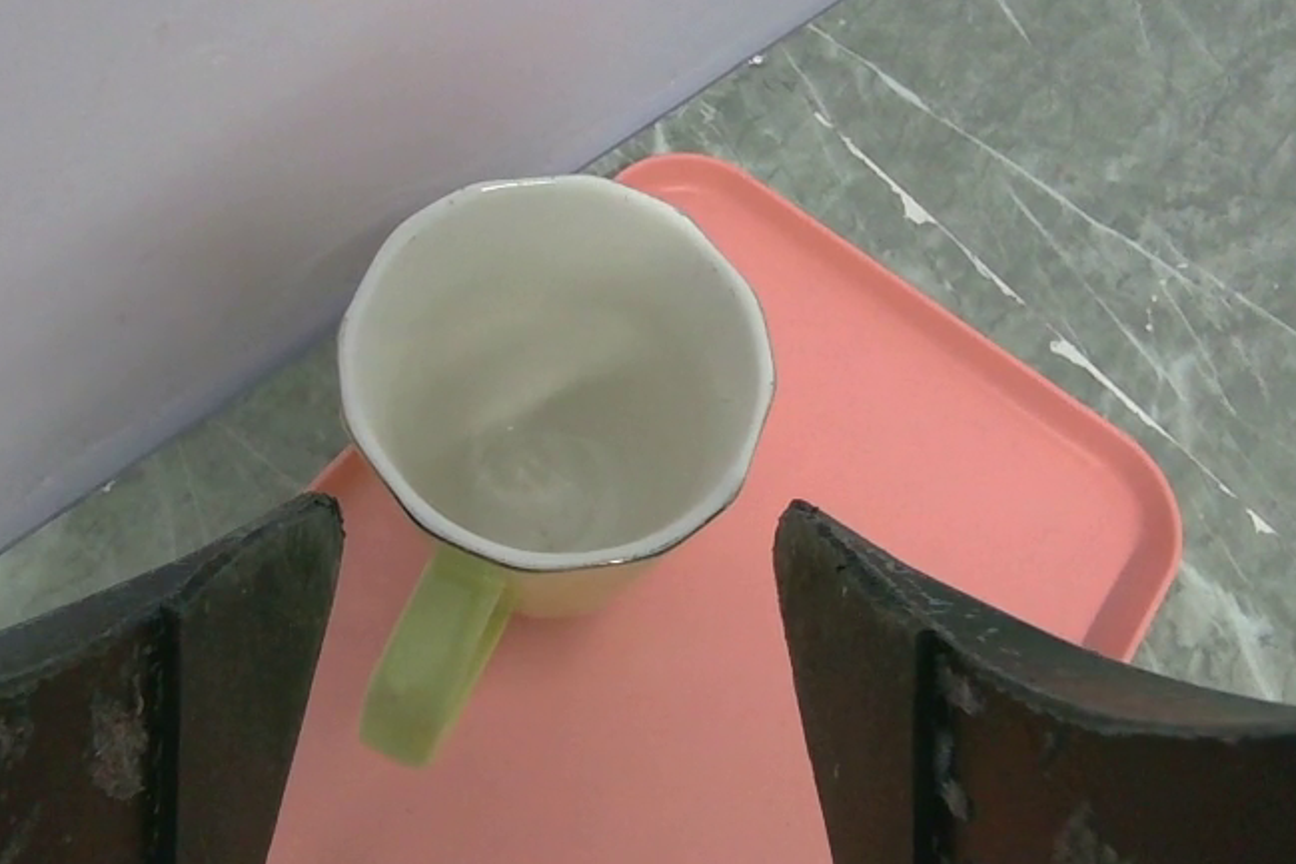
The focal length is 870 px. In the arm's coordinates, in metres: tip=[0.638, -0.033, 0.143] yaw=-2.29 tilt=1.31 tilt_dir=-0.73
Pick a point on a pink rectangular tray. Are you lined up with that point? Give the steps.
Pink rectangular tray: at (618, 771)
Where the gripper would land if lowered vertically: (554, 628)
Gap right in the image ~ 0.019 m
Gap up in the image ~ -0.039 m
Image right, in the arm's axes = (cos(yaw), sin(yaw)) = (cos(-2.29), sin(-2.29)) = (-0.659, -0.752)
Image up, in the arm's axes = (-sin(yaw), cos(yaw)) = (0.752, -0.659)
Move = gap right * image right + gap up * image up = 0.019 * (-0.659, -0.752) + (-0.039) * (0.752, -0.659) = (-0.042, 0.011) m
Target = tip + move = (0.638, -0.033) + (-0.042, 0.011) = (0.596, -0.022) m
Distance to move = sqrt((-0.042)**2 + 0.011**2) = 0.043 m
Lined up (within 0.02 m)? 0.043 >= 0.02, so no
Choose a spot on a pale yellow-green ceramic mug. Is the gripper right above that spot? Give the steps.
Pale yellow-green ceramic mug: at (612, 412)
Where the gripper would land if lowered vertically: (554, 628)
Gap right in the image ~ 0.016 m
Gap up in the image ~ 0.052 m
Image right, in the arm's axes = (cos(yaw), sin(yaw)) = (cos(-2.29), sin(-2.29)) = (-0.659, -0.752)
Image up, in the arm's axes = (-sin(yaw), cos(yaw)) = (0.752, -0.659)
Move = gap right * image right + gap up * image up = 0.016 * (-0.659, -0.752) + 0.052 * (0.752, -0.659) = (0.029, -0.046) m
Target = tip + move = (0.638, -0.033) + (0.029, -0.046) = (0.667, -0.079) m
Distance to move = sqrt(0.029**2 + (-0.046)**2) = 0.054 m
Lined up (within 0.02 m)? 0.054 >= 0.02, so no
